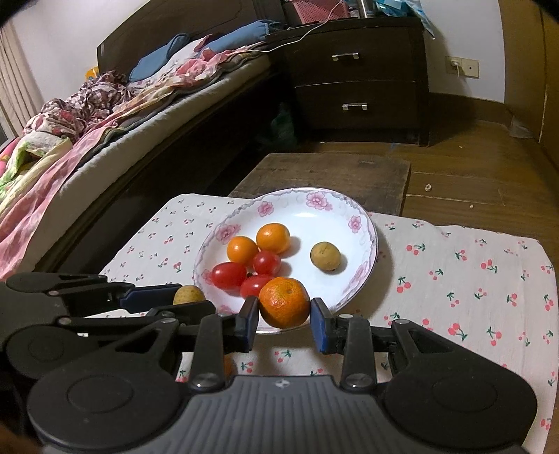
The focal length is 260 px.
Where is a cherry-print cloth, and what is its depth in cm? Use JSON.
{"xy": [471, 278], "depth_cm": 19.5}
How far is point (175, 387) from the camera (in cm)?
5.0
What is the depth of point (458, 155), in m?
0.752
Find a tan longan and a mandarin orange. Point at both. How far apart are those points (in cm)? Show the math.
Tan longan: at (325, 257), depth ≈ 23.4 cm
Mandarin orange: at (284, 307), depth ≈ 13.8 cm
Difference across the image ≈ 4.3 cm
Depth difference = 23.4 - 13.8 = 9.6 cm
Straight-line distance = √(difference across the image² + depth difference²) = √(4.3² + 9.6²) = 10.5 cm
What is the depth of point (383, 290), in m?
0.224
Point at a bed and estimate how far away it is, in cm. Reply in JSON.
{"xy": [104, 122], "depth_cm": 44.6}
